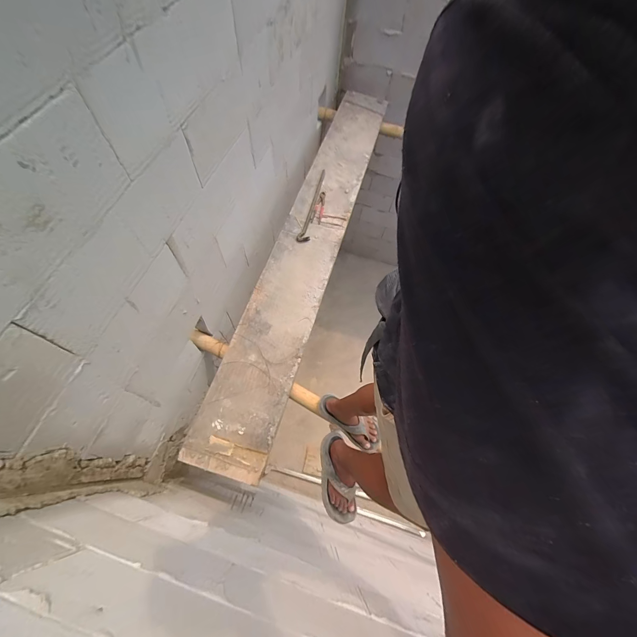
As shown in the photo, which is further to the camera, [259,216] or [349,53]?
[349,53]

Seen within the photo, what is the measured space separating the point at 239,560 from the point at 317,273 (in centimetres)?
113.4

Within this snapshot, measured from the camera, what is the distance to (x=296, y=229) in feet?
5.29

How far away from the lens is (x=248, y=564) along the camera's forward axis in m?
0.74

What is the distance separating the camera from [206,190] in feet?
3.42

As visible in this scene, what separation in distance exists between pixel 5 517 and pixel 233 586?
1.466ft

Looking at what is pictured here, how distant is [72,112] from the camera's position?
53.6cm

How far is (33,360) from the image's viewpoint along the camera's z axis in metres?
0.60

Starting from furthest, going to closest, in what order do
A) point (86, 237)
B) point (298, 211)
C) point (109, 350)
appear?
point (298, 211) → point (109, 350) → point (86, 237)

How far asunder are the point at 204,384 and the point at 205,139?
1072 millimetres

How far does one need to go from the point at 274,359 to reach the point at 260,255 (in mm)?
811

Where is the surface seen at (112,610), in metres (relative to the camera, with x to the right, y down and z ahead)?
(-0.285, 0.405, 0.414)

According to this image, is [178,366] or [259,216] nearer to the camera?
[178,366]

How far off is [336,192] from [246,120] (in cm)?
71.0

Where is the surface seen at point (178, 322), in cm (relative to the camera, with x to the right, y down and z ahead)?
(-52.7, 1.5, 112.6)

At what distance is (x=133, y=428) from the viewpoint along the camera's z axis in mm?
1014

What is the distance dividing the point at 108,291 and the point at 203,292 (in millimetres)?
496

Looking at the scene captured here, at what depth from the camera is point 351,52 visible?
81.90 inches

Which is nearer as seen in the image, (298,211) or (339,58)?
(298,211)

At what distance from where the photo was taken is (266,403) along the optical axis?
3.930 feet

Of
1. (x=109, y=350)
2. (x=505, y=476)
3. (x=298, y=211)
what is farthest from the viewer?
(x=298, y=211)

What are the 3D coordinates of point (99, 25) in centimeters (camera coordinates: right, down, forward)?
(-39.2, -52.6, 53.5)

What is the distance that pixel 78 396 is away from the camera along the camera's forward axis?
0.74 meters
